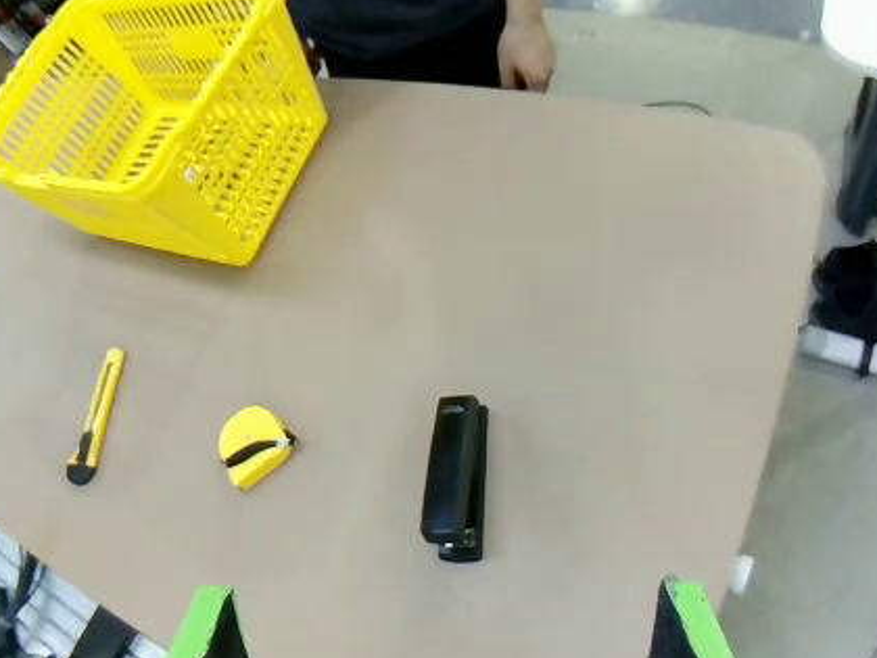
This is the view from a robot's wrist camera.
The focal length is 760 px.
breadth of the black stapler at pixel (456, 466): 4.0 cm.
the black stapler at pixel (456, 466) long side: 11.8 cm.
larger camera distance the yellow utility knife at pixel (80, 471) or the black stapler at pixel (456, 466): The yellow utility knife.
